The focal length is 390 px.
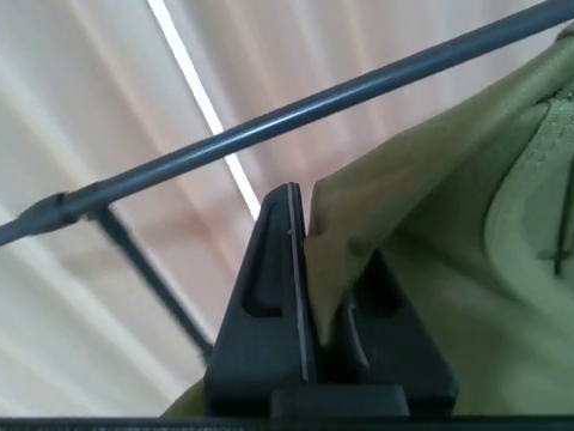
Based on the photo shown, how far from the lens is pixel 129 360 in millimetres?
858

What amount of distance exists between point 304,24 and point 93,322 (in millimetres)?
678

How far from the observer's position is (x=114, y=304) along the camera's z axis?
752 millimetres

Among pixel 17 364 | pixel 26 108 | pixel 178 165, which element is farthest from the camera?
pixel 17 364

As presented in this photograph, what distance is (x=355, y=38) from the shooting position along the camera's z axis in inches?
21.66

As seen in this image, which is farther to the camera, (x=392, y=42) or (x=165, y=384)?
(x=165, y=384)

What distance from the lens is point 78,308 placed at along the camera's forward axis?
2.427ft

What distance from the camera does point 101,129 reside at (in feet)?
1.846

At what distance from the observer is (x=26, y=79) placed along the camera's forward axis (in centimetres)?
50.2

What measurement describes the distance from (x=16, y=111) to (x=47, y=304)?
382mm

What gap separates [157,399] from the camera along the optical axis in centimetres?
95.9

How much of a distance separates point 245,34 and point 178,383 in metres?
0.805

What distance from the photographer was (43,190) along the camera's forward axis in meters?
0.593

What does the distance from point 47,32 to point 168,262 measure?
0.411m

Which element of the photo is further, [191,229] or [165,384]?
[165,384]

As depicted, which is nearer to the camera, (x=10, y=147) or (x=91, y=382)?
(x=10, y=147)

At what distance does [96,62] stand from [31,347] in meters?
0.637

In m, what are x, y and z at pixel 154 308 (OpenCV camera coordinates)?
(-0.265, 0.185, 0.768)

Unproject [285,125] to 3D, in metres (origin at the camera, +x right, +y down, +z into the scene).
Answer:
(-0.002, -0.066, 0.284)

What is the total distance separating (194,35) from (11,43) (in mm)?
230

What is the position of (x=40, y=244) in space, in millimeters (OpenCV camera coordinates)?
(-426, 50, 652)

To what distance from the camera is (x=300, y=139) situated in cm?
62.3

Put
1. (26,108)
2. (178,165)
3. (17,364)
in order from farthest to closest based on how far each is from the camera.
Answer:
1. (17,364)
2. (26,108)
3. (178,165)
